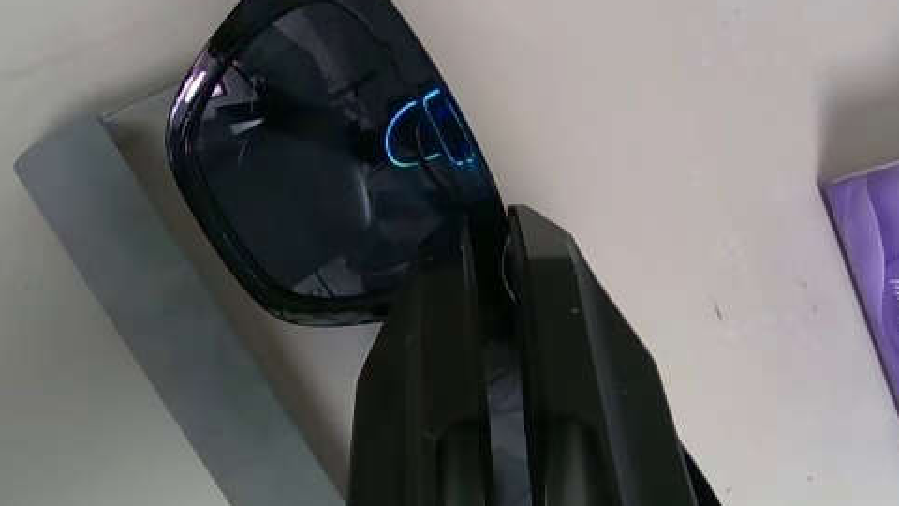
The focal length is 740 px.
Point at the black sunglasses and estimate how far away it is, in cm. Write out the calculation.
Location: (323, 167)
Edges: (203, 229), (429, 59)
Span in the image = √((429 − 203)² + (229 − 59)²) = 283 px
Physical span ≈ 5.2 cm
Distance from the camera = focal length × physical span / span in the image = 740 × 5.2 / 283 = 13.6 cm
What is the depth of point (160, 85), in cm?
21.0
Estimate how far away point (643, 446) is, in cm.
8.0
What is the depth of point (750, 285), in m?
0.27
